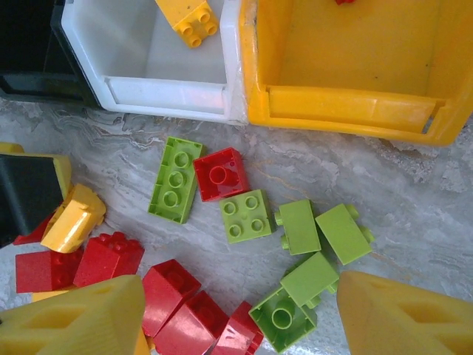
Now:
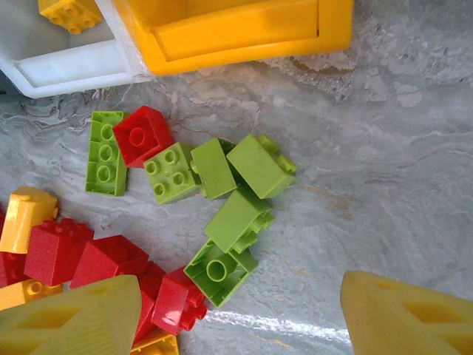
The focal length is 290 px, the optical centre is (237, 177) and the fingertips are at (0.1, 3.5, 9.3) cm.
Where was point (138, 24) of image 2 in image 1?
[257, 83]
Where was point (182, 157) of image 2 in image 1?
[261, 205]
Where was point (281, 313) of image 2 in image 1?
out of view
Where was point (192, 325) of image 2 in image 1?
out of view
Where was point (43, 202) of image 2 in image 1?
[97, 212]
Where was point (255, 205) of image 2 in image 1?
[335, 269]
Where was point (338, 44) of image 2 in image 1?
[440, 143]
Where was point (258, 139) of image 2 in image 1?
[348, 209]
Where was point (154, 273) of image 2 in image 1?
[207, 304]
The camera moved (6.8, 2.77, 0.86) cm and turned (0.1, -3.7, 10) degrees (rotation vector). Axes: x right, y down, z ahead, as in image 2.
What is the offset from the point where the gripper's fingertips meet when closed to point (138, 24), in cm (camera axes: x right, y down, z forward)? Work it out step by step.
Match in image 1: (257, 83)
Lens distortion: small
Corrected for the turn = (257, 83) rotated by (-0.1, 3.7, -10) degrees = (259, 79)
Shift in x = 259 - 138 = 121 px
Pixels from centre = 259 - 237 = 22 px
Depth = (focal length · move right - pixels from centre · move ahead) / shift = (290 · 6.8 - 22 · 0.86) / 121 = (1972 - 18.92) / 121 = 1953.08 / 121 = 16.1 cm
Right of the camera = (x - centre x) · depth / focal length = (138 - 237) · 16.1 / 290 = -5.5 cm
Down from the camera = (y - centre y) · depth / focal length = (24 - 177) · 16.1 / 290 = -8.5 cm
Offset = (right, down, depth) - fingertips = (-5.5, -8.5, 16.1) - (0.1, 3.5, 9.3) = (-5.6, -12.0, 6.8) cm
Between the fingers? no
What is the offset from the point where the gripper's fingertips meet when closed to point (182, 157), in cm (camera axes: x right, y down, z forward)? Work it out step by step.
Match in image 1: (261, 205)
Lens distortion: small
Corrected for the turn = (261, 205) rotated by (-0.1, 3.7, -10) degrees = (284, 199)
Shift in x = 284 - 182 = 102 px
Pixels from centre = 284 - 237 = 47 px
Depth = (focal length · move right - pixels from centre · move ahead) / shift = (290 · 6.8 - 47 · 0.86) / 102 = (1972 - 40.42) / 102 = 1931.58 / 102 = 18.9 cm
Right of the camera = (x - centre x) · depth / focal length = (182 - 237) · 18.9 / 290 = -3.6 cm
Down from the camera = (y - centre y) · depth / focal length = (157 - 177) · 18.9 / 290 = -1.3 cm
Offset = (right, down, depth) - fingertips = (-3.6, -1.3, 18.9) - (0.1, 3.5, 9.3) = (-3.7, -4.8, 9.6) cm
Between the fingers? no
